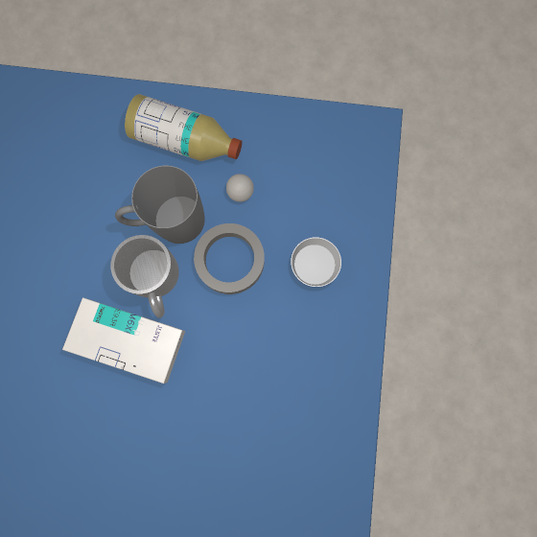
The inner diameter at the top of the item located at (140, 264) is 73 millimeters.
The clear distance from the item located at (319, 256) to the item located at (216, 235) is 40 millimeters.
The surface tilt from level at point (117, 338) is 0 deg.
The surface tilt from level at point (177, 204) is 0 deg.
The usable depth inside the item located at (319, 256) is 22 millimeters.
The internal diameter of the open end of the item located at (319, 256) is 73 millimeters.
